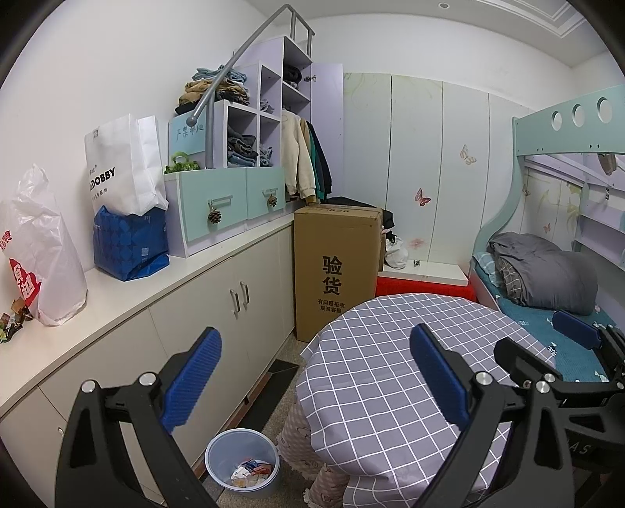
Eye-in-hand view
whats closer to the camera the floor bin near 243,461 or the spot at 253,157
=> The floor bin near 243,461.
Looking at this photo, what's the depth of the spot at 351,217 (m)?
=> 1.134 m.
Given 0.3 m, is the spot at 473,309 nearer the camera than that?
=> No.
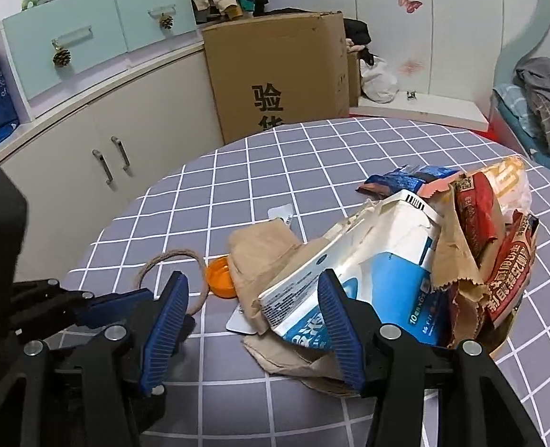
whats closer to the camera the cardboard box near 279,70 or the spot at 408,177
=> The spot at 408,177.
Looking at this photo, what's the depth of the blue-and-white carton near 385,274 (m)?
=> 0.131 m.
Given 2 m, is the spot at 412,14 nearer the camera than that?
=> Yes.
